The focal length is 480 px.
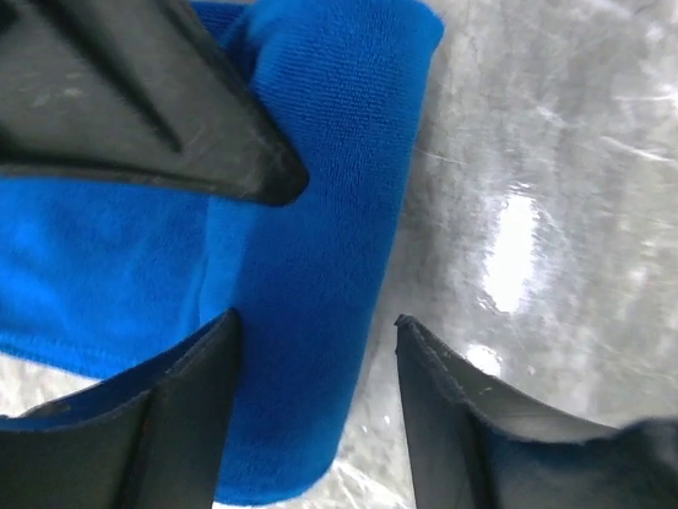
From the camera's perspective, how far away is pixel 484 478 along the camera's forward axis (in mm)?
63

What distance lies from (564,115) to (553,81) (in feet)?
0.039

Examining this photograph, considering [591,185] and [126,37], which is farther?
[591,185]

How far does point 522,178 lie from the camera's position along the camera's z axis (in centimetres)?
16.8

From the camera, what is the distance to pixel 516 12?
15.7cm

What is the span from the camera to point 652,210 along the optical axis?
164 millimetres

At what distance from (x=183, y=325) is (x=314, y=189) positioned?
0.309 feet

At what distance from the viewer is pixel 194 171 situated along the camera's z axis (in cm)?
12.9

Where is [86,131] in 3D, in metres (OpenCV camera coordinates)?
(-0.063, -0.030, 0.119)

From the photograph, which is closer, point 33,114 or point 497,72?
point 33,114

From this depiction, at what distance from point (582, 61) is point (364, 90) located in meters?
0.078

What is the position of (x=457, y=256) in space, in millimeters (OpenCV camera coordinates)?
(44, 1, 177)

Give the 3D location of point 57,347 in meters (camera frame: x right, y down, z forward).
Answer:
(-0.124, 0.041, 0.209)

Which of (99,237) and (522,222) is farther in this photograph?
(99,237)

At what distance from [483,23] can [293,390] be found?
13.4cm

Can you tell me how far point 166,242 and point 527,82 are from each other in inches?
5.71

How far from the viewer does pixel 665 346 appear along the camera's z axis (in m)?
0.173

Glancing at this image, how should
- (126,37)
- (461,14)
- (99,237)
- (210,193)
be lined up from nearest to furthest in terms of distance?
1. (126,37)
2. (210,193)
3. (461,14)
4. (99,237)

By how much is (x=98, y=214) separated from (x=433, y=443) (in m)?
0.161

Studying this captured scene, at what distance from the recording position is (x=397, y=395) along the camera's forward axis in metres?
0.194

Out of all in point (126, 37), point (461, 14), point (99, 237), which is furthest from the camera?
point (99, 237)

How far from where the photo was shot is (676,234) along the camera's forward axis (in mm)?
164

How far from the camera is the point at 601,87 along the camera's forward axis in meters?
0.158
